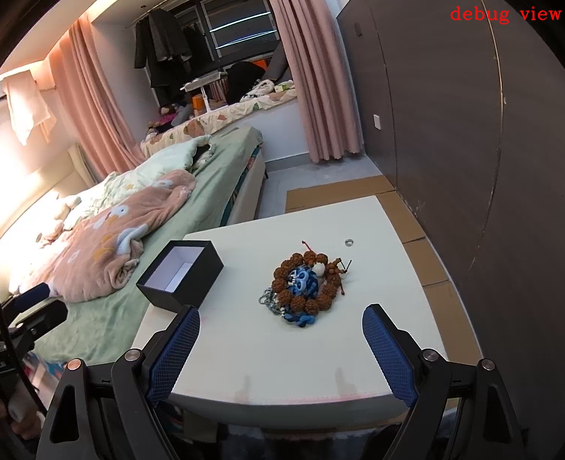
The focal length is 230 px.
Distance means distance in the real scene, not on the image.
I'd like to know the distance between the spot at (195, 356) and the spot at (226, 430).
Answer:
0.464m.
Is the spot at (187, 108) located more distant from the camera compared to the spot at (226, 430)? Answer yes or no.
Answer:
Yes.
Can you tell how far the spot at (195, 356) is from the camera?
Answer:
0.255m.
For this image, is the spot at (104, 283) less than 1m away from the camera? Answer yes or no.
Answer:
Yes.
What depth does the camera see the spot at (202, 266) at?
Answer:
0.342m.
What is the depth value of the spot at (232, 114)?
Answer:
1.639m.
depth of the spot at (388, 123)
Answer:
1.048m.
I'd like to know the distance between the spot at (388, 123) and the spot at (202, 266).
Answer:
1.175m.
